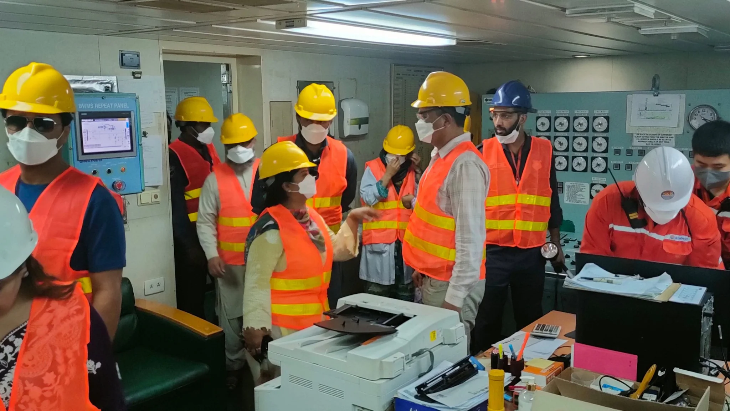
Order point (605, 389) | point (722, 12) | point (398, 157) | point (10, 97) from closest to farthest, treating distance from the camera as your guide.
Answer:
1. point (605, 389)
2. point (10, 97)
3. point (722, 12)
4. point (398, 157)

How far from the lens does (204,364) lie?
9.60 feet

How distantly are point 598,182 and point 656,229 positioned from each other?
2.08 metres

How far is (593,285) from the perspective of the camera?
1824mm

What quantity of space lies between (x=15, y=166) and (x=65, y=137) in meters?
0.43

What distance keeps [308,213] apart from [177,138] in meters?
1.59

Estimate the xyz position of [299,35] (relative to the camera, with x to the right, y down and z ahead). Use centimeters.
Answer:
(-36, -93, 317)

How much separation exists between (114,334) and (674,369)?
238cm

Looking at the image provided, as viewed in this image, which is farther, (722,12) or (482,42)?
(482,42)

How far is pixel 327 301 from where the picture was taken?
2.70m

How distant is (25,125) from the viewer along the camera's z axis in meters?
2.04

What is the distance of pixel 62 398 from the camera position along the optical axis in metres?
1.38

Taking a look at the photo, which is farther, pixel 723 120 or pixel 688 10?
pixel 723 120

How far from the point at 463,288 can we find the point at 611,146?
257 centimetres

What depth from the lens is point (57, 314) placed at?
1.39m

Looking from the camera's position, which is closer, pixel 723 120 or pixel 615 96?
pixel 723 120

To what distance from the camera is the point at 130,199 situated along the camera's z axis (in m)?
3.19

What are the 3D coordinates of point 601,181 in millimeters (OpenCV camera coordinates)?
(1825, -183, 4445)

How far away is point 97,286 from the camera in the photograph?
2197 mm

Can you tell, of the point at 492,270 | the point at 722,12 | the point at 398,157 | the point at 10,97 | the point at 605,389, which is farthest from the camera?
the point at 398,157

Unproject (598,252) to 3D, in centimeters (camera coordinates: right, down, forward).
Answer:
(106, 21, 262)

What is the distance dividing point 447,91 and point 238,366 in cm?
215

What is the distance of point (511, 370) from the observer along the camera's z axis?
6.15 ft
